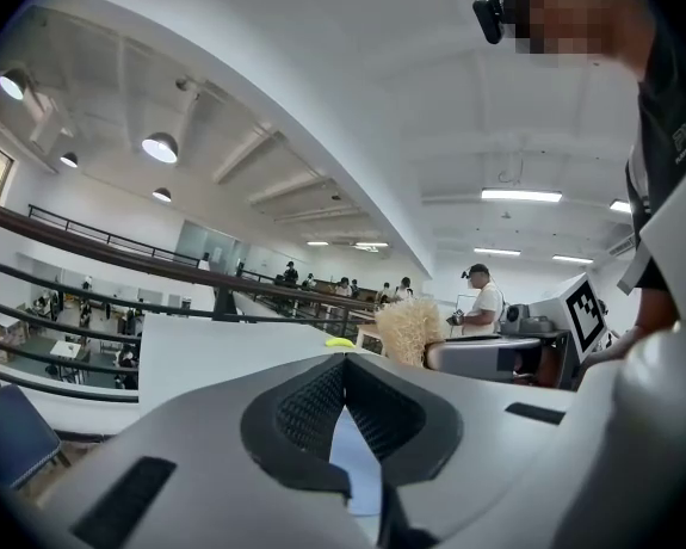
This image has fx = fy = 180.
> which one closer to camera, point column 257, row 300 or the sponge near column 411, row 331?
The sponge near column 411, row 331.
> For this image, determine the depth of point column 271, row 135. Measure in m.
2.75 meters.
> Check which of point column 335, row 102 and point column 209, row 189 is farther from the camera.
Point column 209, row 189.
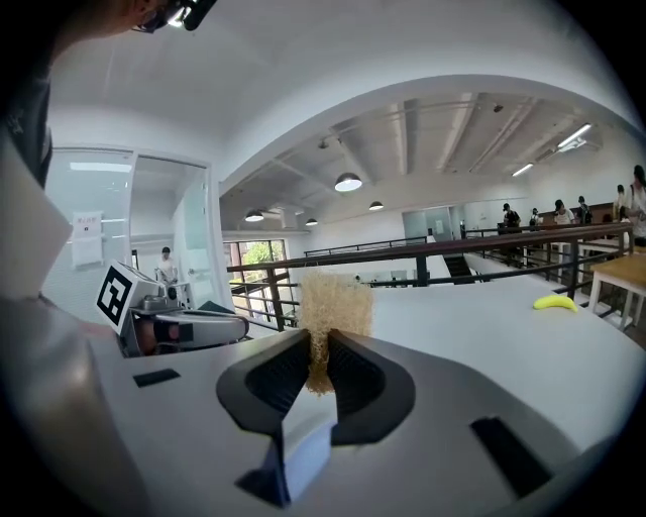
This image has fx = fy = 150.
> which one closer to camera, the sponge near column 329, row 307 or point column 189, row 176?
The sponge near column 329, row 307.
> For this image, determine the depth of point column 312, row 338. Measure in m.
0.10 meters.
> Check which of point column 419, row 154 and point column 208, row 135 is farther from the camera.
Point column 419, row 154.
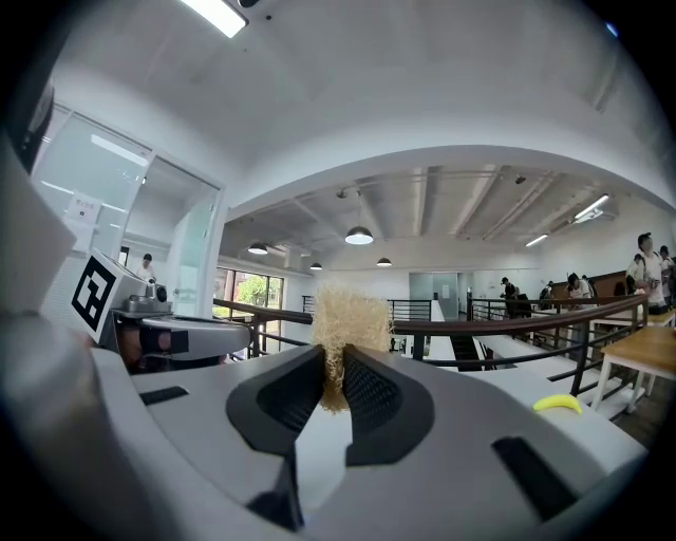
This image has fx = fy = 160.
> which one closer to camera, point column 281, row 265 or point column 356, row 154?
Point column 356, row 154.
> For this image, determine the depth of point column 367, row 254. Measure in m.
6.33 meters.
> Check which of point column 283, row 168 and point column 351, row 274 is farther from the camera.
Point column 351, row 274.
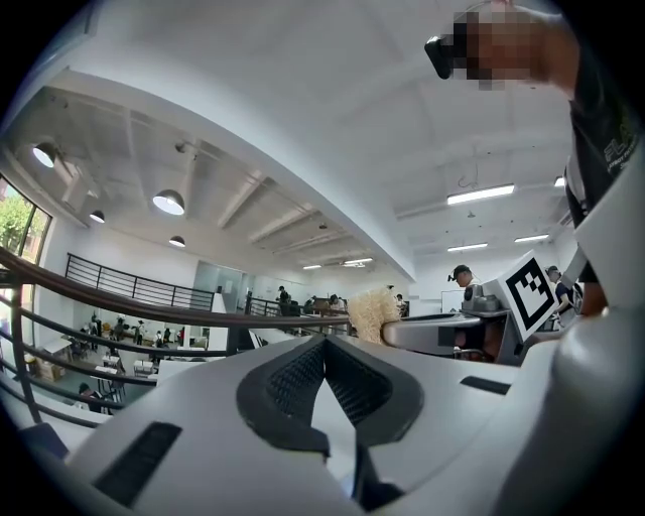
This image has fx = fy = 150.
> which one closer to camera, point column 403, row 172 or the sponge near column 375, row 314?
The sponge near column 375, row 314.
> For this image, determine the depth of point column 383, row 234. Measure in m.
2.92 meters.
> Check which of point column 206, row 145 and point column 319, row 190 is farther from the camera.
Point column 206, row 145.
